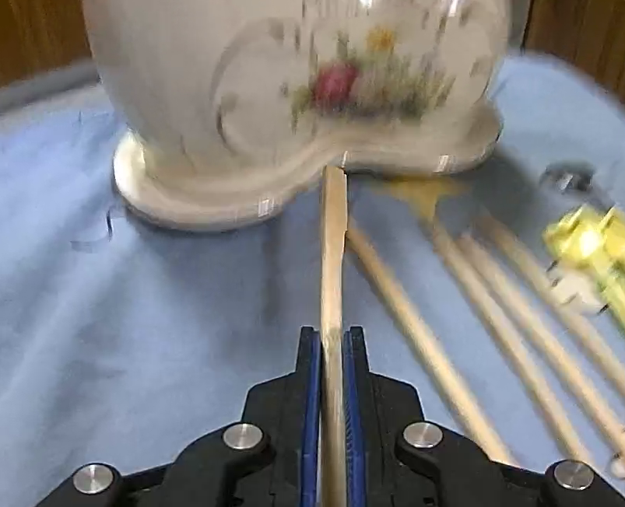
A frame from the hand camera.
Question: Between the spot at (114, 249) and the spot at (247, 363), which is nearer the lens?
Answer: Looks like the spot at (247, 363).

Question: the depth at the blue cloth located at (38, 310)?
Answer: 16.2 centimetres.

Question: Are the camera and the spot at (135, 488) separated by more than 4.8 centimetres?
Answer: yes

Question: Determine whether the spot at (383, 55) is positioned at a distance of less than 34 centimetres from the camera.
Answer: yes

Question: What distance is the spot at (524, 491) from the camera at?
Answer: 6.9 centimetres or so.

